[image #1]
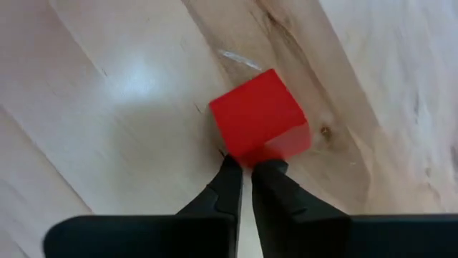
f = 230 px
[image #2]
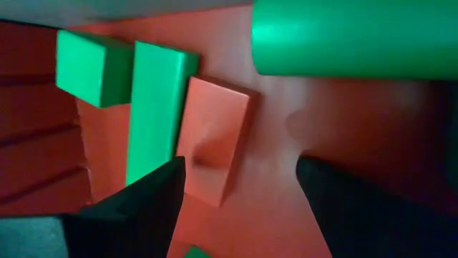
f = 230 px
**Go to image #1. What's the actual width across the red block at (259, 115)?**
Something like 0.031 m.

